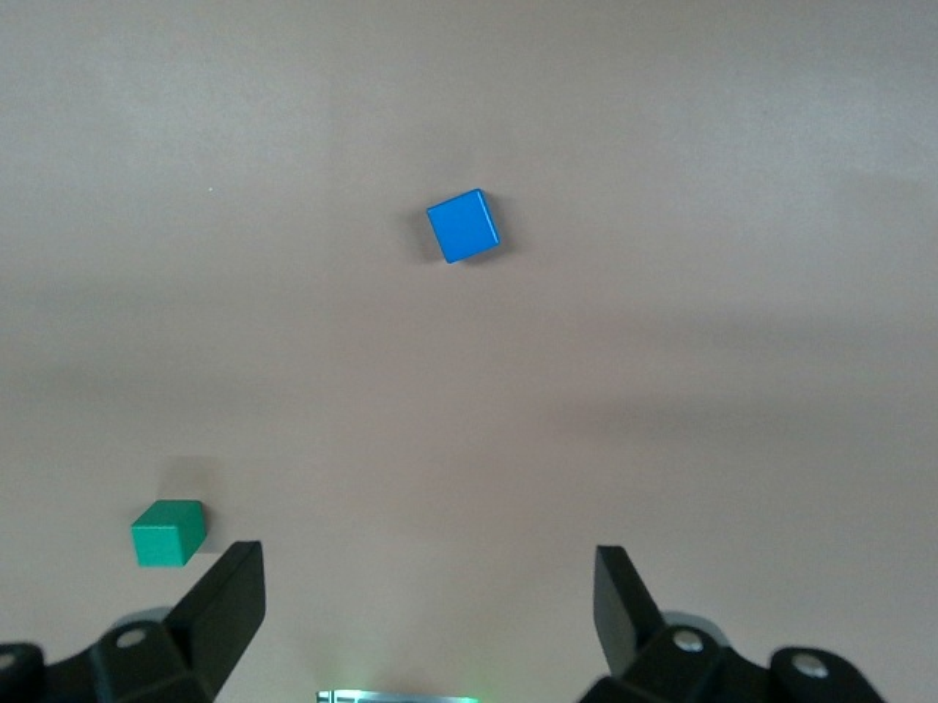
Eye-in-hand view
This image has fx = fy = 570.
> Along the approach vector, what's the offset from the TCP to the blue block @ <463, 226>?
roughly 33.4 centimetres
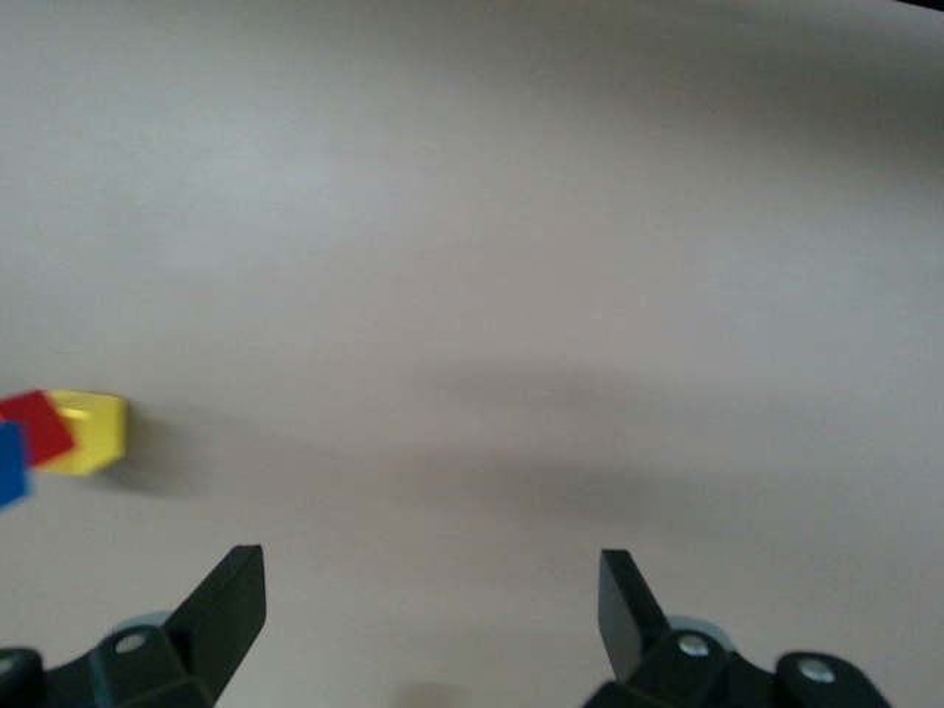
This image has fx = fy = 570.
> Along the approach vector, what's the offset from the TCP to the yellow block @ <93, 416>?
roughly 25.9 centimetres
